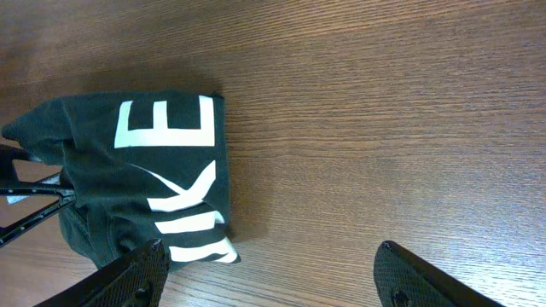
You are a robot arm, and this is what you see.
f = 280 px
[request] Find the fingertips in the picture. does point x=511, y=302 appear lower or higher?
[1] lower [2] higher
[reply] 1
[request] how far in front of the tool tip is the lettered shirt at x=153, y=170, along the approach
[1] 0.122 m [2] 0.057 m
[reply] 1
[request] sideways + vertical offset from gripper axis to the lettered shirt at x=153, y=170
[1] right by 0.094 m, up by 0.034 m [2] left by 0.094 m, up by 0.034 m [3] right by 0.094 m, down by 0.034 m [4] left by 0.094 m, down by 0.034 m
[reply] 4
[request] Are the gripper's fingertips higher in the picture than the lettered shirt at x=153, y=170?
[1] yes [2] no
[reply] 2
